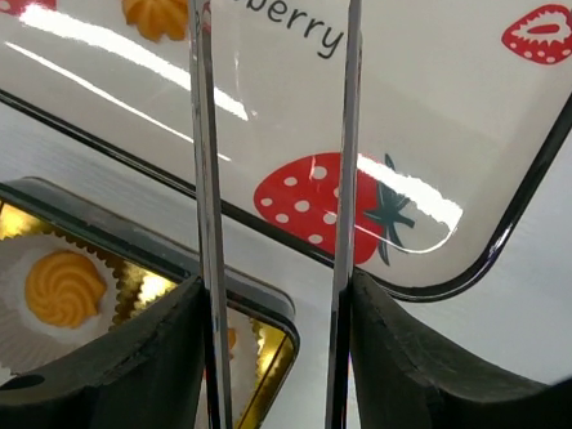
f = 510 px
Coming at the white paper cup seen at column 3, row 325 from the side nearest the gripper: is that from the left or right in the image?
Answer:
Right.
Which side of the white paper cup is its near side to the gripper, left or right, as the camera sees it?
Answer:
Right.
